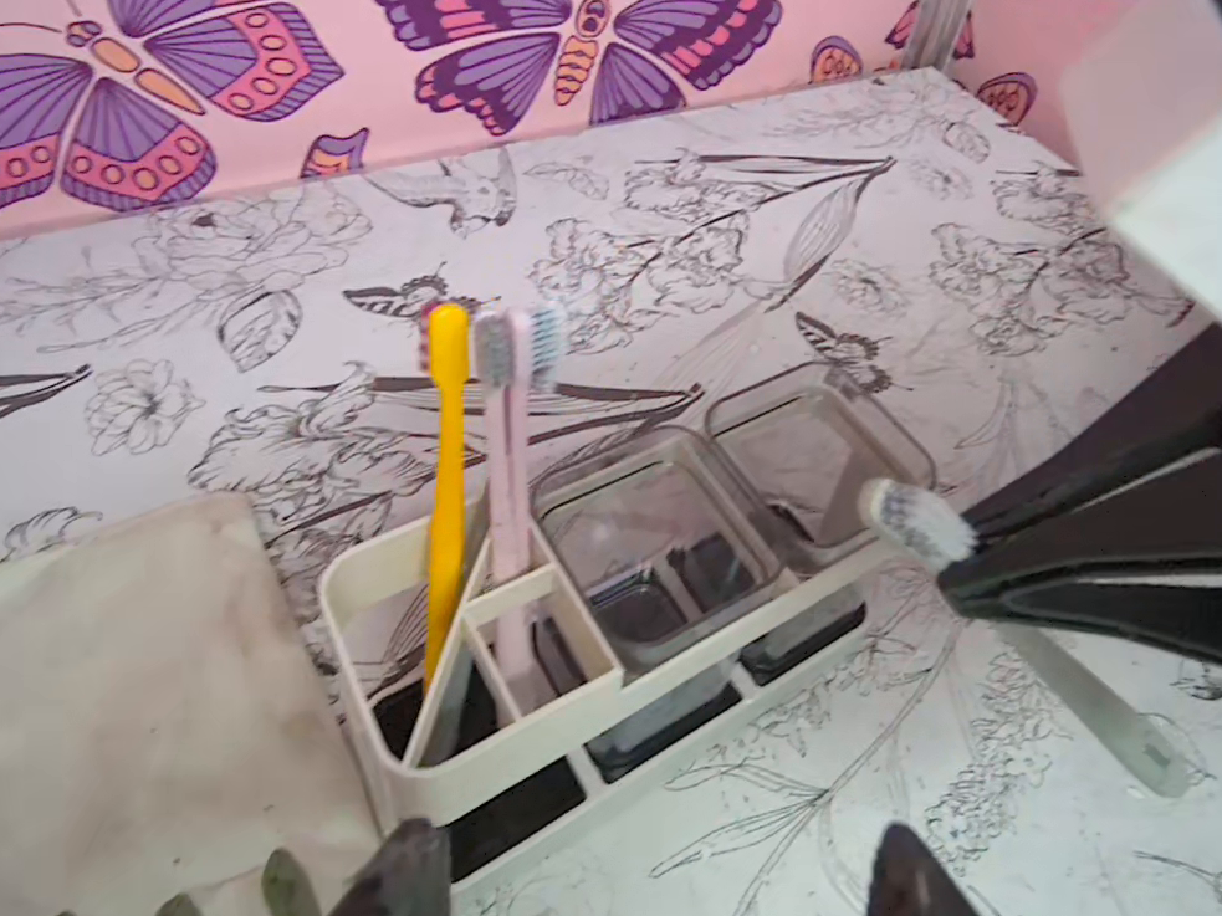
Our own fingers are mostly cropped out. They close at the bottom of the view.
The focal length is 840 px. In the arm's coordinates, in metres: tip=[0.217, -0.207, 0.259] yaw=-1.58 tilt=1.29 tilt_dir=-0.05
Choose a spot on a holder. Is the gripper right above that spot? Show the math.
Holder: pixel (500, 786)
Going straight down, the gripper lands: below the image
Offset right in the image ≈ -0.028 m
Offset up in the image ≈ 0.074 m
Image right, in the arm's axes = (cos(yaw), sin(yaw)) = (cos(-1.58), sin(-1.58)) = (-0.009, -1.000)
Image up, in the arm's axes = (-sin(yaw), cos(yaw)) = (1.000, -0.009)
Move = offset right × image right + offset up × image up = -0.028 × (-0.009, -1.000) + 0.074 × (1.000, -0.009) = (0.074, 0.027) m
Goal = tip + move = (0.217, -0.207) + (0.074, 0.027) = (0.291, -0.180) m
Length of the move = √(0.074² + 0.027²) = 0.079 m
Lined up (within 0.02 m)? 0.079 ≥ 0.02, so no
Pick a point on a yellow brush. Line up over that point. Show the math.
Yellow brush: pixel (449, 464)
Going straight down, the gripper lands: below the image
Offset right in the image ≈ -0.054 m
Offset up in the image ≈ 0.148 m
Image right, in the arm's axes = (cos(yaw), sin(yaw)) = (cos(-1.58), sin(-1.58)) = (-0.009, -1.000)
Image up, in the arm's axes = (-sin(yaw), cos(yaw)) = (1.000, -0.009)
Move = offset right × image right + offset up × image up = -0.054 × (-0.009, -1.000) + 0.148 × (1.000, -0.009) = (0.148, 0.053) m
Goal = tip + move = (0.217, -0.207) + (0.148, 0.053) = (0.365, -0.154) m
Length of the move = √(0.148² + 0.053²) = 0.157 m
Lined up before moving (within 0.02 m)? 0.157 ≥ 0.02, so no
